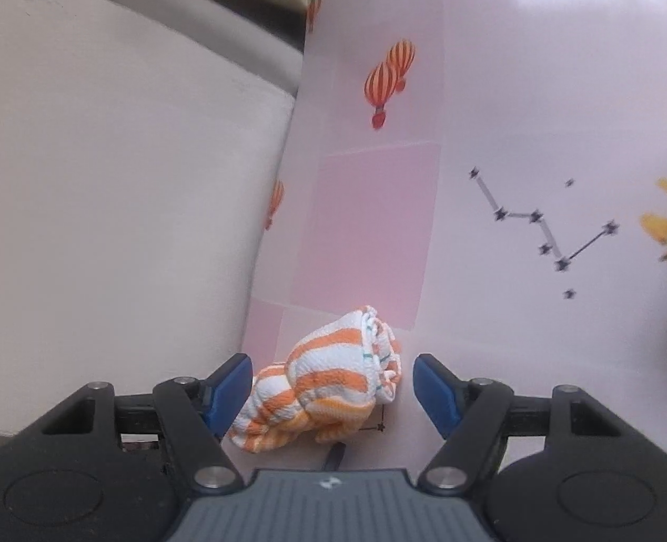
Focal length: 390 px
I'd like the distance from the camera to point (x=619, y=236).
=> The depth is 4.8 in.
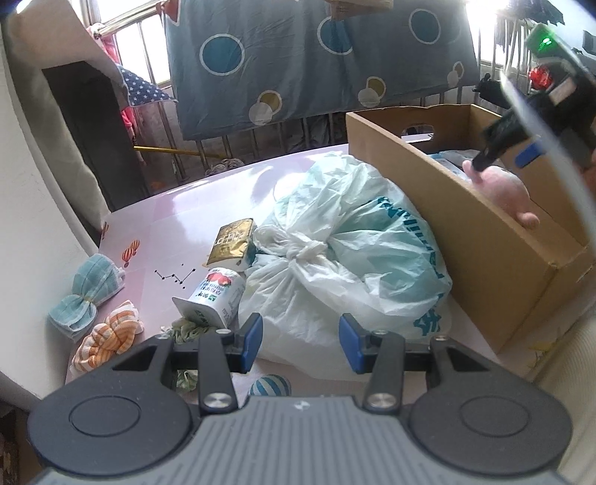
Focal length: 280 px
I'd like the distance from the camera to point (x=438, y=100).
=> The depth is 52.1 in.
